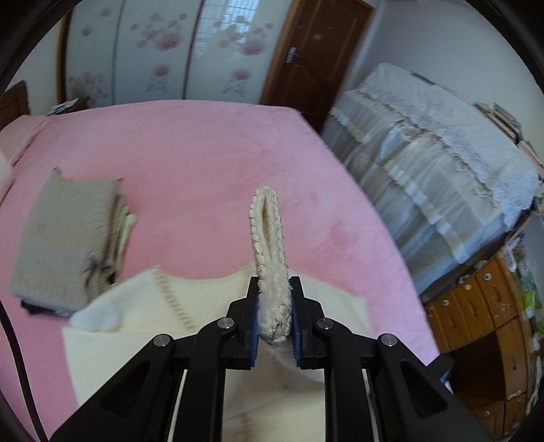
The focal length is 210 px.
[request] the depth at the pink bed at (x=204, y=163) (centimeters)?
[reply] 62.6 cm
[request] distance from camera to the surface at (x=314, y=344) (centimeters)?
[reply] 6.8 cm
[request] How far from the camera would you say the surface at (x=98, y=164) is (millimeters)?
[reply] 521 mm
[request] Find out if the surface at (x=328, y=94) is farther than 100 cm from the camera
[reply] yes
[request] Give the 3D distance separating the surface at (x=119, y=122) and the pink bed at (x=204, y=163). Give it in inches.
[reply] 24.1 in
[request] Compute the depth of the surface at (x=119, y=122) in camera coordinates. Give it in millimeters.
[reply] 722 mm
